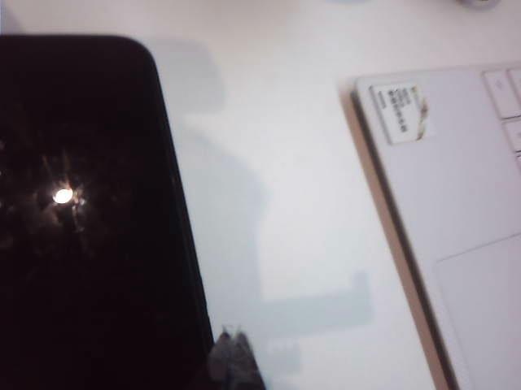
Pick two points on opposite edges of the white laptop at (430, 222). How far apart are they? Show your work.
Physical span ≈ 14.5 cm
Endpoints: (430, 71), (430, 370)
Apparent span = 370 - 71 = 299 px
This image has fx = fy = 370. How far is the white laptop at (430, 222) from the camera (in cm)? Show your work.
Distance = focal length * physical span / apparent span = 370 * 14.5 / 299 = 17.9 cm
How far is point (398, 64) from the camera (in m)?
0.20
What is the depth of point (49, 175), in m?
0.12
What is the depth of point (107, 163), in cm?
12.9
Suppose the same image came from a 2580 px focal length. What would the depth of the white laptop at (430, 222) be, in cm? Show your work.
Distance = focal length * physical span / apparent span = 2580 * 14.5 / 299 = 125.1 cm
